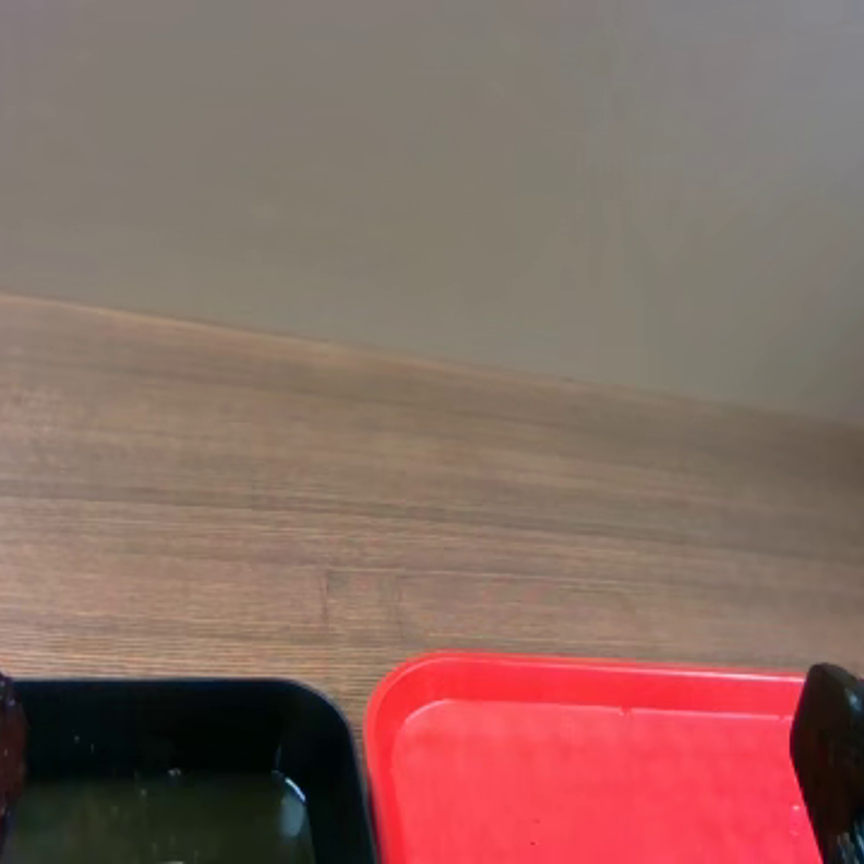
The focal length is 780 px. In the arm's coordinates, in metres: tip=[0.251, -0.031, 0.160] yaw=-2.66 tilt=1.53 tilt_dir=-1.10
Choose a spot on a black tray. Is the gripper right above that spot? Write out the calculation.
Black tray: at (193, 704)
Where the gripper would land: below the image
Gap right in the image ≈ -0.037 m
Gap up in the image ≈ 0.115 m
Image right, in the arm's axes = (cos(yaw), sin(yaw)) = (cos(-2.66), sin(-2.66)) = (-0.886, -0.463)
Image up, in the arm's axes = (-sin(yaw), cos(yaw)) = (0.463, -0.886)
Move = gap right × image right + gap up × image up = -0.037 × (-0.886, -0.463) + 0.115 × (0.463, -0.886) = (0.086, -0.085) m
New position = tip + move = (0.251, -0.031) + (0.086, -0.085) = (0.337, -0.116) m
Distance to move = √(0.086² + (-0.085)²) = 0.121 m
Lined up (within 0.02 m)? 0.121 ≥ 0.02, so no
